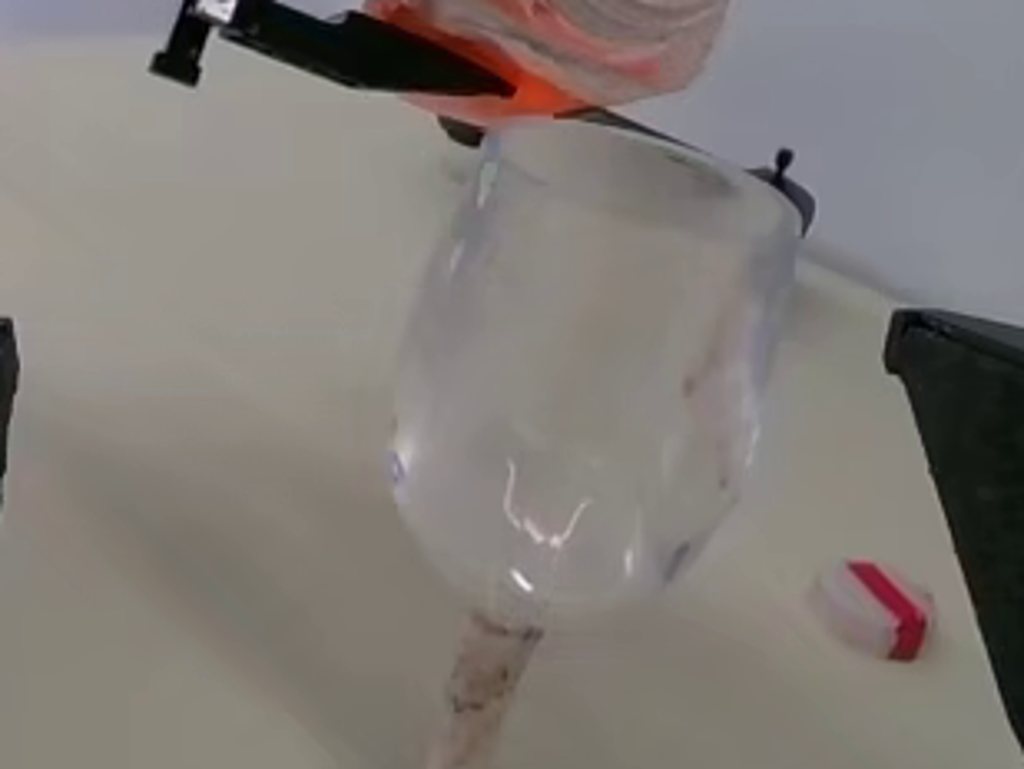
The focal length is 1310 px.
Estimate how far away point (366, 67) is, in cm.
30.8
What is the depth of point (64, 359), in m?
0.478
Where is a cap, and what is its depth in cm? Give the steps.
Pixel: (873, 604)
Edge pixels: (816, 581), (929, 638)
Size in the image = √((929 - 816)² + (638 - 581)²) = 127 px
Real size ≈ 3.8 cm
Depth = focal length × real size / size in the image = 1310 × 3.8 / 127 = 39.2 cm
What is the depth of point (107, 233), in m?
0.587
